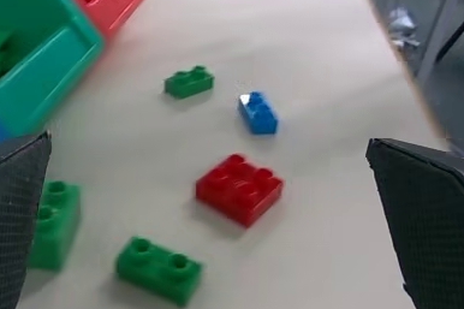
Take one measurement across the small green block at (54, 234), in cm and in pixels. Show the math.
Actual size ≈ 3.5 cm
Endpoints: (48, 268), (65, 183)
Size in the image = √((65 − 48)² + (268 − 183)²) = 87 px
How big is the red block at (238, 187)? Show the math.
Actual size ≈ 3.4 cm
Endpoints: (210, 171), (270, 206)
Size in the image = √((270 − 210)² + (206 − 171)²) = 69 px
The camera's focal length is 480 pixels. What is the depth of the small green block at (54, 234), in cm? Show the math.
Distance = focal length × actual size / size in the image = 480 × 3.5 / 87 = 19.3 cm
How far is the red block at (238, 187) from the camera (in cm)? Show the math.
Distance = focal length × actual size / size in the image = 480 × 3.4 / 69 = 23.7 cm
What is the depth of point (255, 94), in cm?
31.2
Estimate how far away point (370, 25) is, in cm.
45.3
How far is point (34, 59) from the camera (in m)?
0.253
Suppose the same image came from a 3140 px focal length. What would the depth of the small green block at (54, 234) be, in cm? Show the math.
Distance = focal length × actual size / size in the image = 3140 × 3.5 / 87 = 126.3 cm
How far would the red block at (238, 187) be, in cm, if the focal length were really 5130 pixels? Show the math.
Distance = focal length × actual size / size in the image = 5130 × 3.4 / 69 = 252.8 cm
